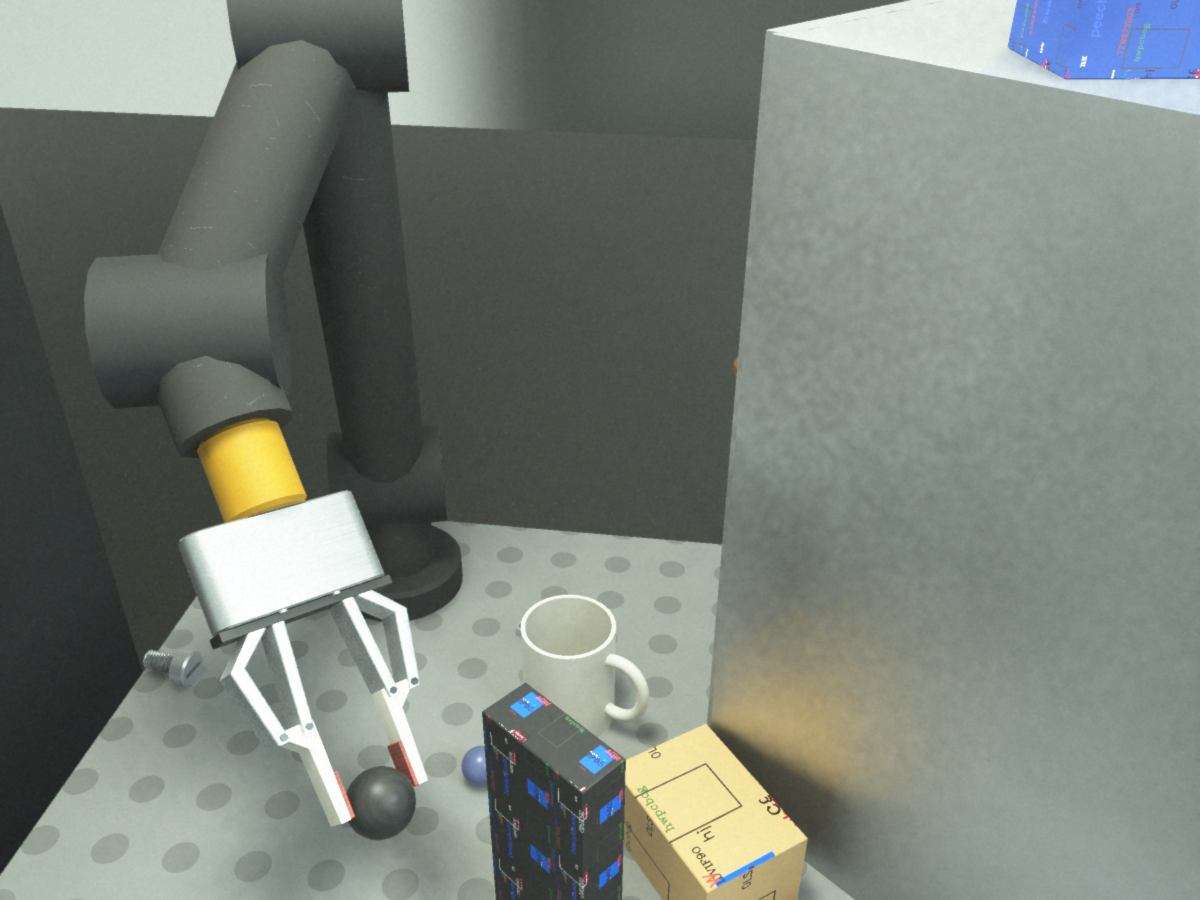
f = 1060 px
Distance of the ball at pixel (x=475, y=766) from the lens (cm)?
80.5

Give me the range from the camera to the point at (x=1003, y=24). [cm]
55.6

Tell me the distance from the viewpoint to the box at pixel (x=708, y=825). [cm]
71.1

